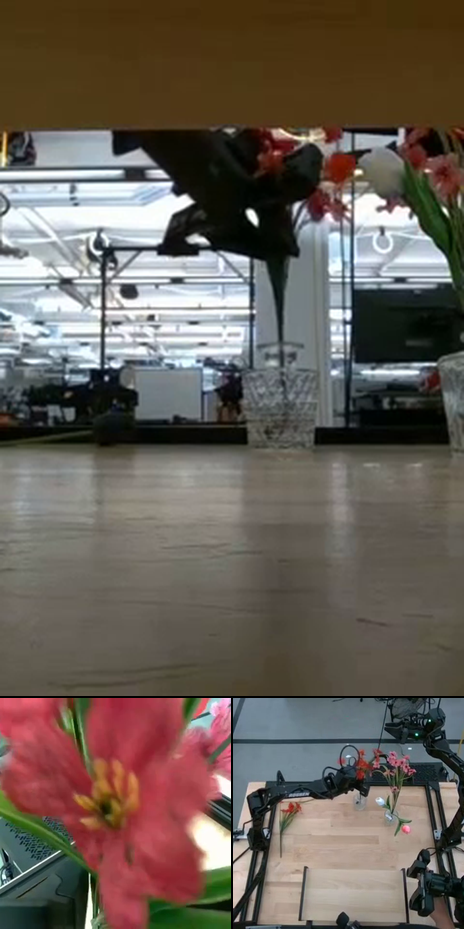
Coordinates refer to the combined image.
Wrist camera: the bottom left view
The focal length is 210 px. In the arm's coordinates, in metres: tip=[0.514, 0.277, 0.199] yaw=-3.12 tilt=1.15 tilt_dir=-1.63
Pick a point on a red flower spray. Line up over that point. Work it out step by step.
Red flower spray: at (102, 807)
Where the gripper would land: (104, 851)
Error right in the picture ≈ -0.010 m
Error up in the picture ≈ -0.012 m (as if seen from straight overhead; perspective puts the point's pixel above the landing spot)
Picture right, in the arm's axes = (cos(yaw), sin(yaw)) = (cos(-3.12), sin(-3.12)) = (-1.000, -0.022)
Picture up, in the arm's axes = (-sin(yaw), cos(yaw)) = (0.022, -1.000)
Move = error right · picture right + error up · picture up = -0.010 · (-1.000, -0.022) + (-0.012) · (0.022, -1.000) = (0.010, 0.012) m
New position = tip + move = (0.514, 0.277) + (0.010, 0.012) = (0.524, 0.289) m
Distance to move = √(0.010² + 0.012²) = 0.016 m
Lined up to begin with (within 0.02 m)? 0.016 < 0.02, so yes
